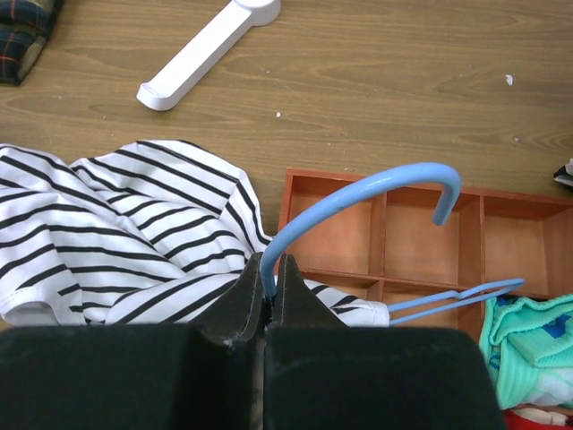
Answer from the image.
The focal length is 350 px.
The distance between the lens and the teal cloth near (528, 350) is 0.241 m.
Given the spot at pixel (495, 285) and the tabletop near (358, 81), the farther one from the lens is the tabletop near (358, 81).
The distance from the camera to the spot at pixel (489, 382) is 0.032 m.
Ranking the orange tray near (380, 235) and the spot at pixel (338, 36) by depth, the farther comes out as the spot at pixel (338, 36).
Between the spot at pixel (300, 255) and the spot at pixel (304, 271), the one lying at greater depth is the spot at pixel (300, 255).
In this image, the depth of the spot at pixel (501, 350) is roughly 0.255 m.
The spot at pixel (525, 169) has a depth from the camera of 0.366 m.
